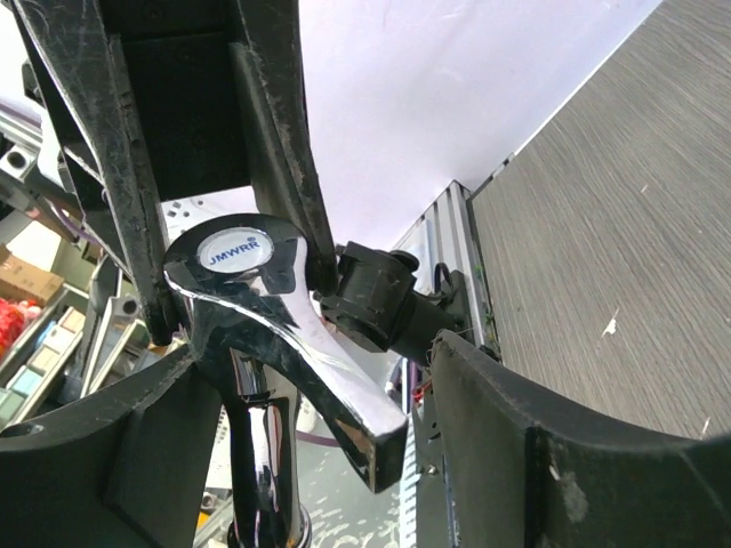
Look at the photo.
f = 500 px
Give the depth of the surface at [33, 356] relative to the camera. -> 355.2 cm
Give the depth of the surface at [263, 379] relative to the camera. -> 9.8 cm
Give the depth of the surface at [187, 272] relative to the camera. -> 9.4 cm
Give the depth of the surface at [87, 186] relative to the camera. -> 14.5 cm
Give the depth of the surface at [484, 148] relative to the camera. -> 71.1 cm
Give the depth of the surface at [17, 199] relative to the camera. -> 70.9 cm
